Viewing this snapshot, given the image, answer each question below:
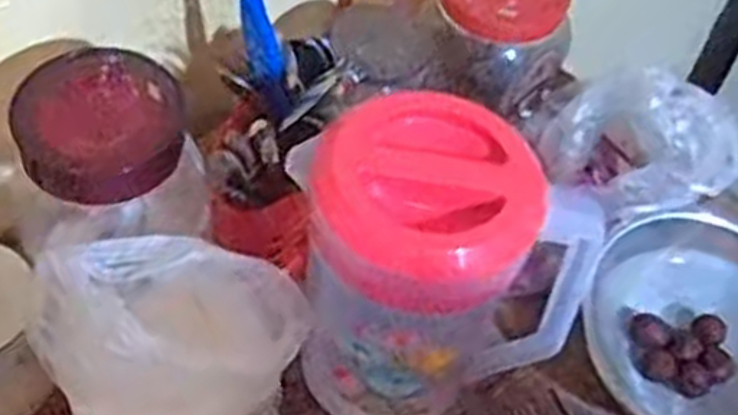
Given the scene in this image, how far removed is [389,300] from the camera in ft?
1.767

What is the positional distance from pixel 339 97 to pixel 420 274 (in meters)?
0.220

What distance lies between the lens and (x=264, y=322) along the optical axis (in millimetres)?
580

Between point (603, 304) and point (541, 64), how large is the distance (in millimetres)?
219

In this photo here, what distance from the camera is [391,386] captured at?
24.24 inches

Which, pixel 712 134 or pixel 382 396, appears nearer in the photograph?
pixel 382 396

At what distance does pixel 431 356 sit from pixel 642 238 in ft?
0.684

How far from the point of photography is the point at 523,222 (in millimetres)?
554

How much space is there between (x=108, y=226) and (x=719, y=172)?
44.9cm

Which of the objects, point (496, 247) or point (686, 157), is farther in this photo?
point (686, 157)

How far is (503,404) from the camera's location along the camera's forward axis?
71.6 cm

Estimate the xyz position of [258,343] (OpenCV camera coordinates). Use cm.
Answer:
(-6.4, 7.9, 58.0)

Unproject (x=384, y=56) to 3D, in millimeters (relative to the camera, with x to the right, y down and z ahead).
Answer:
(11, -113, 740)

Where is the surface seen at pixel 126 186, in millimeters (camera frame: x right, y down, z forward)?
(-148, -13, 598)

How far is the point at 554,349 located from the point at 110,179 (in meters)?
0.297

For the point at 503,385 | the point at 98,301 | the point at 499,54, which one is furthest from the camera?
the point at 499,54

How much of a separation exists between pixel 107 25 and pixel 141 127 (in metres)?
0.140

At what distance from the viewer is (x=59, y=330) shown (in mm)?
540

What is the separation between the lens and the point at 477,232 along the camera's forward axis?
1.768 ft

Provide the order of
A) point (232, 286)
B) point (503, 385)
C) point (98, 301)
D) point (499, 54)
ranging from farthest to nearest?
point (499, 54)
point (503, 385)
point (232, 286)
point (98, 301)

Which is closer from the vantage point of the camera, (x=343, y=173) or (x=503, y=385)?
(x=343, y=173)

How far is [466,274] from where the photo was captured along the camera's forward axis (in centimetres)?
54.5

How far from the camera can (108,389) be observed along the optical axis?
20.76 inches
